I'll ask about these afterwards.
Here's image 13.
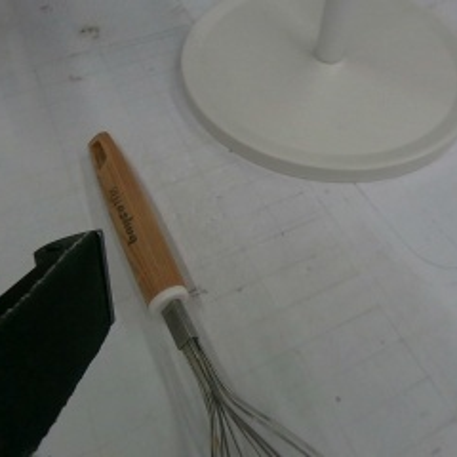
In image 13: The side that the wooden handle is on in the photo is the left.
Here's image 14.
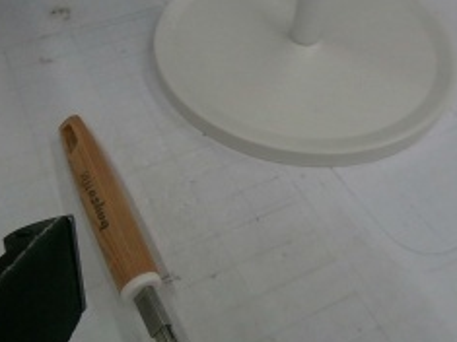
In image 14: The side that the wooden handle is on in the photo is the left.
